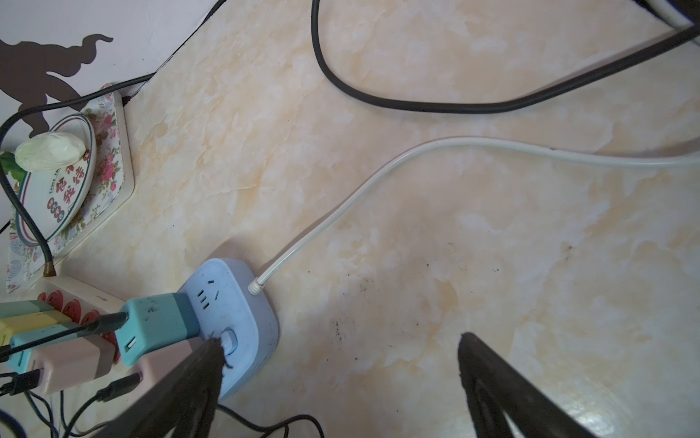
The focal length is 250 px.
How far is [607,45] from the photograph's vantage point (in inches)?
6.60

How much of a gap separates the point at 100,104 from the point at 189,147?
0.231 meters

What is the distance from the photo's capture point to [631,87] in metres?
0.158

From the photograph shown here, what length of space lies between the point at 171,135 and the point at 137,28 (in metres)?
0.185

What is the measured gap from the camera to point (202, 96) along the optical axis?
0.328m

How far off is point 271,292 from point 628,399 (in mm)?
242

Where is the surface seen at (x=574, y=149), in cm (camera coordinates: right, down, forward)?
(15.6, -3.8, 16.3)

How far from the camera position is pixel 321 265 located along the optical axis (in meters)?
0.217

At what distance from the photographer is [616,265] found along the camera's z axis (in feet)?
0.477

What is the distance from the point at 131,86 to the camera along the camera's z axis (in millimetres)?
402

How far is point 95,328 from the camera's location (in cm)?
16.6

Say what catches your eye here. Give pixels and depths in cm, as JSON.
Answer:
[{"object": "blue power cube", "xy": [234, 322], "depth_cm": 20.1}, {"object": "teal charger", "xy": [155, 326], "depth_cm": 18.4}]

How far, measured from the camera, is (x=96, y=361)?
22.8cm

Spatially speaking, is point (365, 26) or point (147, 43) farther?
point (147, 43)

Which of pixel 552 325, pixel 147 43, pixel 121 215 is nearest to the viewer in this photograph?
pixel 552 325

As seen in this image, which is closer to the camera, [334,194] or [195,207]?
[334,194]

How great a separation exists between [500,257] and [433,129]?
0.103 m

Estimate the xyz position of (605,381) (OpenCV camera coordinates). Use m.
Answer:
(0.149, 0.090, 0.138)
